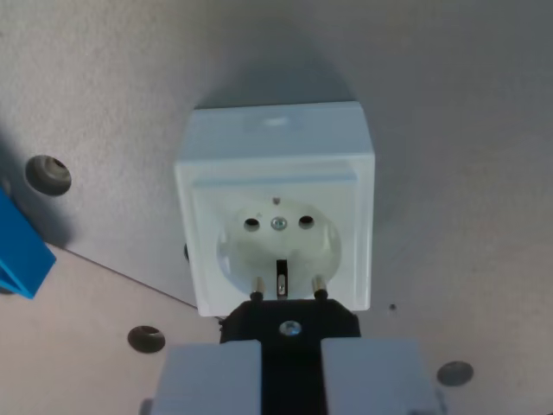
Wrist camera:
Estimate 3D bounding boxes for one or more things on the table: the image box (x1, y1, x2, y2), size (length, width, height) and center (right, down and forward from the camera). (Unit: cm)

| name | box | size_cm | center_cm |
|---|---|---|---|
| white power socket | [175, 102, 375, 316] | [5.8, 5.7, 4.8] | [0.1, -0.1, 18.7] |

